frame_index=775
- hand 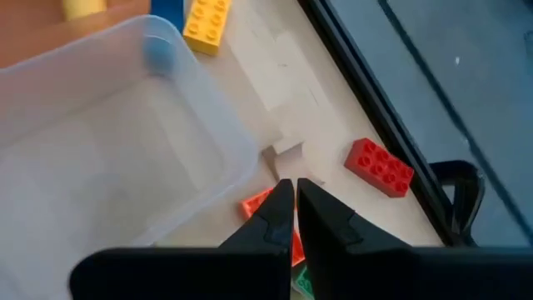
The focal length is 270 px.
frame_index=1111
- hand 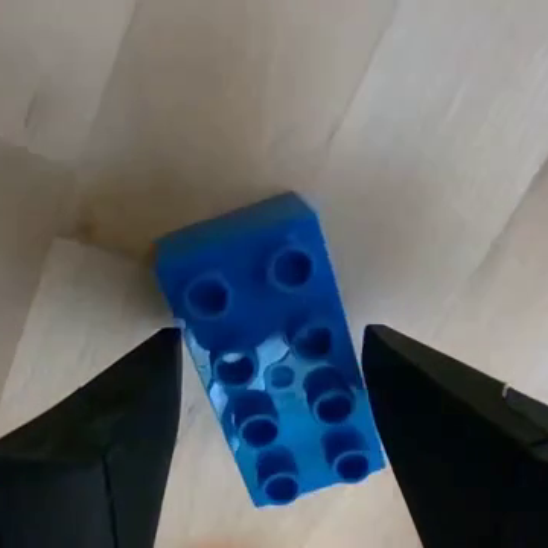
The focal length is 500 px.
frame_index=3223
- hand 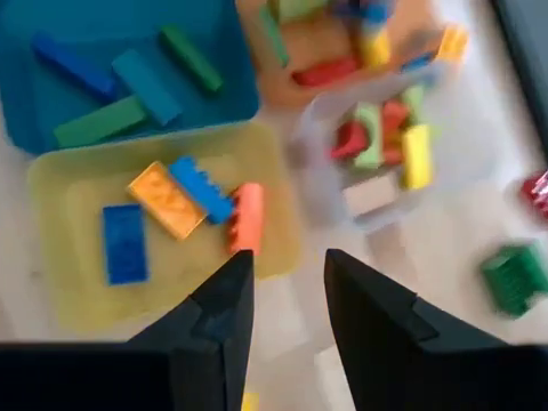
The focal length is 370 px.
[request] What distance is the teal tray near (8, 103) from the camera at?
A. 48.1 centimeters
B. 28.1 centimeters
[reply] B
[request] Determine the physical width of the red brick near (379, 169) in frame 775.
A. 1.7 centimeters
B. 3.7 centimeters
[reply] B
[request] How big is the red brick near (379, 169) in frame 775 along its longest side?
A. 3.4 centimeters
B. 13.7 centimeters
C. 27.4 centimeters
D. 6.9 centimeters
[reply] D
